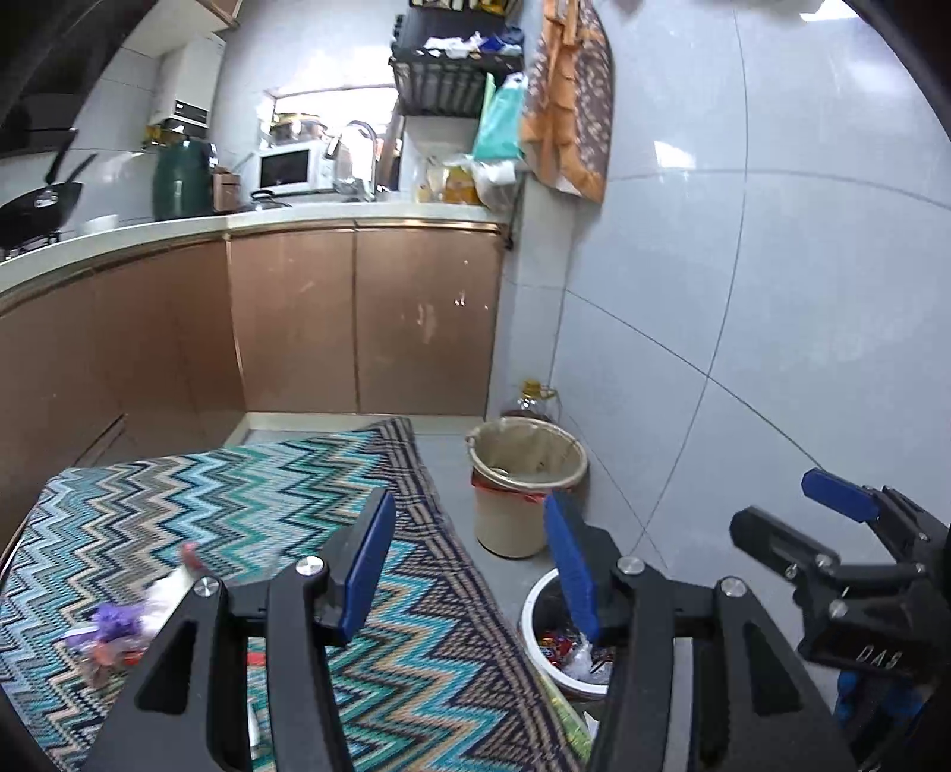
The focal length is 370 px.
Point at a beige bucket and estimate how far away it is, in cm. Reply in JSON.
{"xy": [523, 459], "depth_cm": 95.3}
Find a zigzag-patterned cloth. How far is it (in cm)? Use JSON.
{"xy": [434, 685], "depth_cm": 20.0}
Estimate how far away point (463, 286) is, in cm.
109.1
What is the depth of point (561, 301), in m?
0.967
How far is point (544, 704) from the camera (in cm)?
19.1
